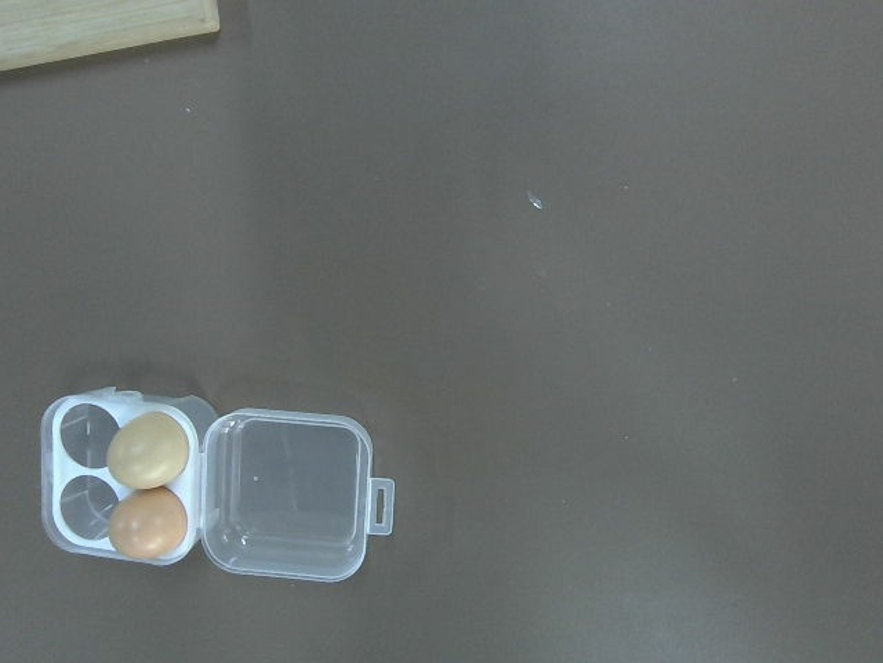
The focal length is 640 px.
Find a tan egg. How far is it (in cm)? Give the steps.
Location: (148, 452)
Endpoints: (128, 423), (167, 481)
Size in the image = √((167 − 128)² + (481 − 423)²) = 70 px
Physical size ≈ 4.1 cm
Distance = focal length × physical size / size in the image = 640 × 4.1 / 70 = 37.5 cm
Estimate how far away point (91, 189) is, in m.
0.408
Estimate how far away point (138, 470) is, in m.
0.367
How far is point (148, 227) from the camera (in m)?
0.406
